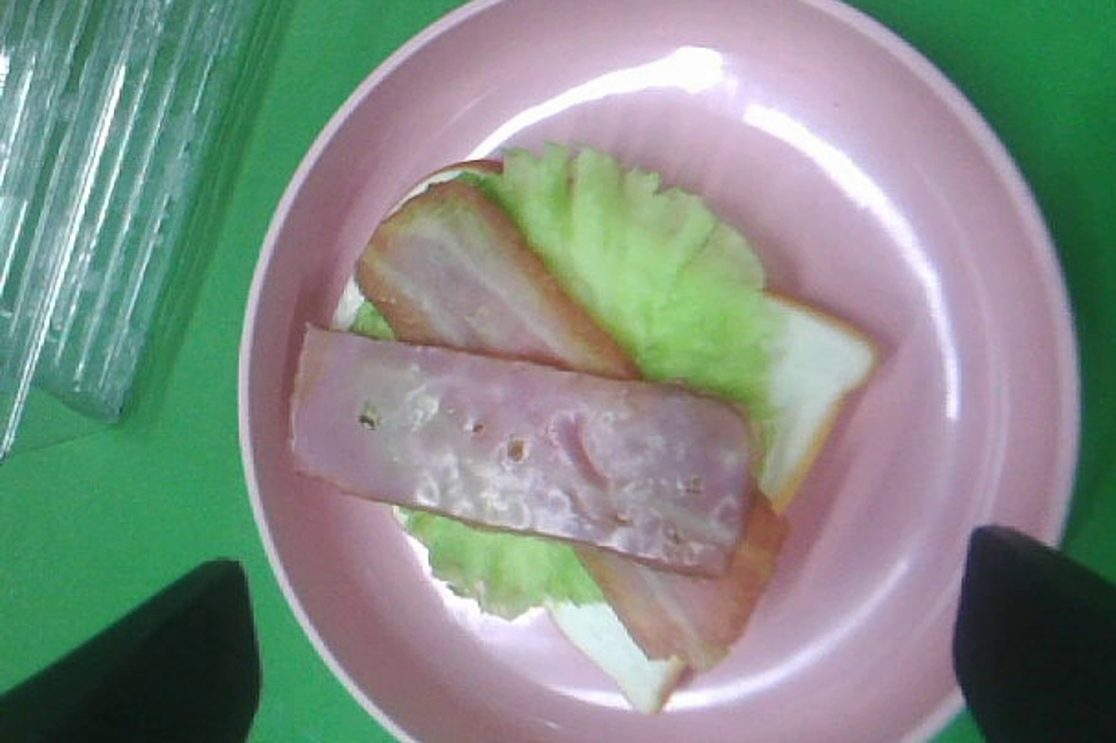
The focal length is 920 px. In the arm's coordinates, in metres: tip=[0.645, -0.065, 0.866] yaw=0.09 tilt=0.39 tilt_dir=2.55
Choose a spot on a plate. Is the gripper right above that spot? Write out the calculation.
Plate: pixel (732, 81)
Where the gripper would land: (707, 456)
Gap right in the picture ≈ -0.001 m
Gap up in the picture ≈ 0.090 m
Picture right, in the arm's axes = (cos(yaw), sin(yaw)) = (cos(0.09), sin(0.09)) = (0.996, 0.090)
Picture up, in the arm's axes = (-sin(yaw), cos(yaw)) = (-0.090, 0.996)
Move = gap right × picture right + gap up × picture up = -0.001 × (0.996, 0.090) + 0.090 × (-0.090, 0.996) = (-0.009, 0.090) m
Goal = tip + move = (0.645, -0.065) + (-0.009, 0.090) = (0.636, 0.025) m
Distance to move = √((-0.009)² + 0.090²) = 0.090 m
Lined up (within 0.02 m)? 0.090 ≥ 0.02, so no
